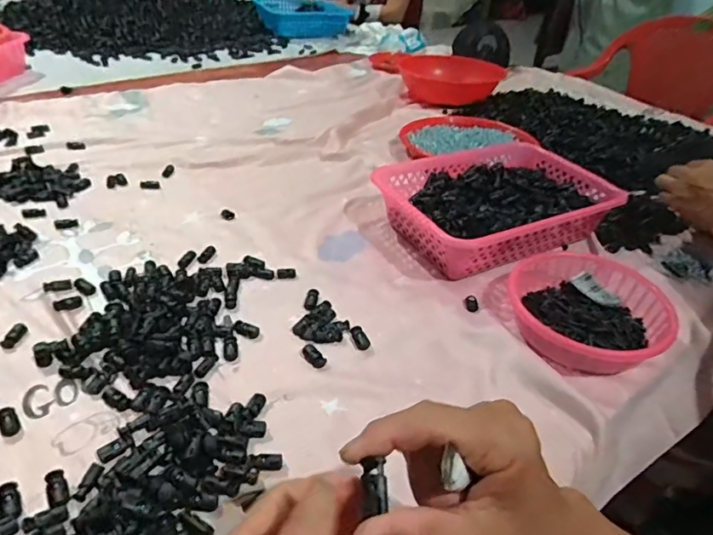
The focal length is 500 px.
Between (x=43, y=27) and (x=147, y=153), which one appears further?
(x=43, y=27)

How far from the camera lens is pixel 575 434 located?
44.5cm

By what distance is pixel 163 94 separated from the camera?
1.035m

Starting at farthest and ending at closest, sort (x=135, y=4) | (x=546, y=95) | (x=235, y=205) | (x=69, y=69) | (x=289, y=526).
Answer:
(x=135, y=4) > (x=69, y=69) > (x=546, y=95) > (x=235, y=205) > (x=289, y=526)

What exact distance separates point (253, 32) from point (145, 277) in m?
1.102

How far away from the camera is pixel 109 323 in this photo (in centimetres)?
51.2

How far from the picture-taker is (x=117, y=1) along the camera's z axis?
1.326m

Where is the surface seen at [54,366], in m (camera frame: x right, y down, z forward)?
(-0.283, 0.093, 0.485)

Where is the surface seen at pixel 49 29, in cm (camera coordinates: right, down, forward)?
(-74.0, -57.6, 125.0)

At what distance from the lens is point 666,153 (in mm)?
865

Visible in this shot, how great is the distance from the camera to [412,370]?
1.636ft

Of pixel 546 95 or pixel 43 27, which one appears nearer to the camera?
pixel 546 95

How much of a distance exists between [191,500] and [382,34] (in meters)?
1.332

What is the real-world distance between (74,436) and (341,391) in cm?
22.5

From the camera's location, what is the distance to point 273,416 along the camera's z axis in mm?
450

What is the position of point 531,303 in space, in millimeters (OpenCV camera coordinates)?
(199, 41, 566)

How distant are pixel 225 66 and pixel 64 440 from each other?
101.9cm

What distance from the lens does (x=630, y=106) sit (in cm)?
111.6

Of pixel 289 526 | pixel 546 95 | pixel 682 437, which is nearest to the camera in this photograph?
pixel 289 526

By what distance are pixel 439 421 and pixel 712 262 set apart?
23.14 inches

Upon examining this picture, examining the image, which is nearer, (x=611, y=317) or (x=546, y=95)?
(x=611, y=317)

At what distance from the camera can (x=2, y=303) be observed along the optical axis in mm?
550

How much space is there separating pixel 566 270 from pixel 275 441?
1.305 ft
